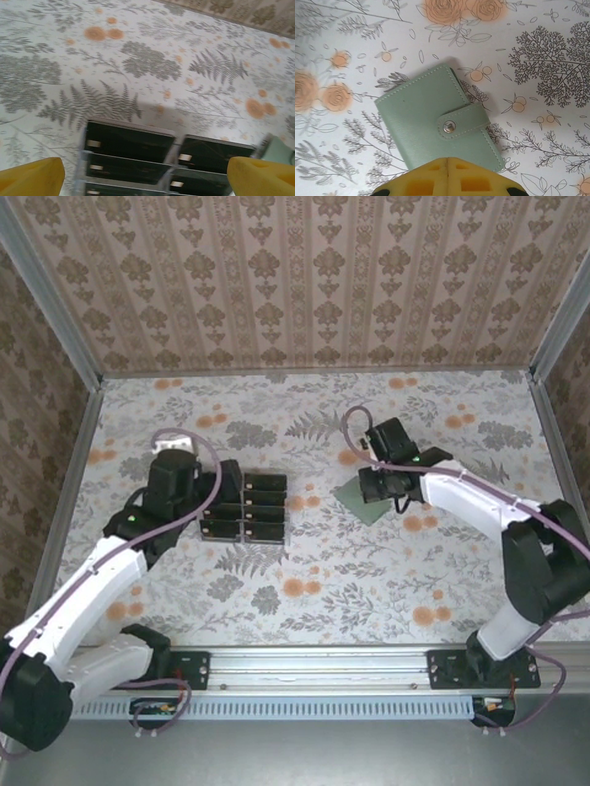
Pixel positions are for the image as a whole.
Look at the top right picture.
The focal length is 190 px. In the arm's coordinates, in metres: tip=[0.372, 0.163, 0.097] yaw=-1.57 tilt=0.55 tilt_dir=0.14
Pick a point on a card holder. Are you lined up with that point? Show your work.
Card holder: at (428, 119)
Where the gripper would land: (452, 145)
Gap right in the picture: about -0.020 m
Gap up in the picture: about 0.021 m
Picture right, in the arm's axes = (cos(yaw), sin(yaw)) = (cos(-1.57), sin(-1.57)) = (0.001, -1.000)
Picture up, in the arm's axes = (-sin(yaw), cos(yaw)) = (1.000, 0.001)
Move = gap right * picture right + gap up * picture up = -0.020 * (0.001, -1.000) + 0.021 * (1.000, 0.001) = (0.021, 0.020) m
New position = tip + move = (0.372, 0.163) + (0.021, 0.020) = (0.393, 0.183) m
Distance to move = sqrt(0.021^2 + 0.020^2) = 0.029 m
Lined up (within 0.02 m)? 0.029 >= 0.02, so no
